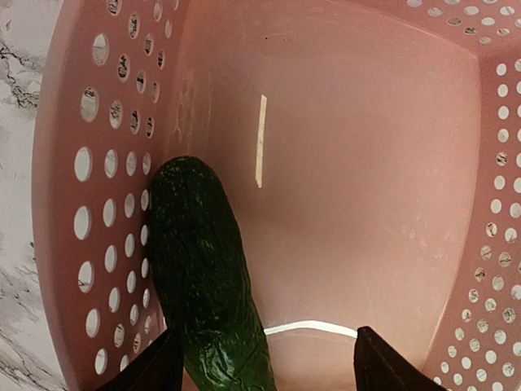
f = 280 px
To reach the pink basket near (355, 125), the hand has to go right.
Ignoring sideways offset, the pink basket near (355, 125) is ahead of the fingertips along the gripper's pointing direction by 75 mm.
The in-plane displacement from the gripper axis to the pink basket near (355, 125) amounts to 45 mm right and 67 mm up.
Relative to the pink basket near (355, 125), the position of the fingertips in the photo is lower.
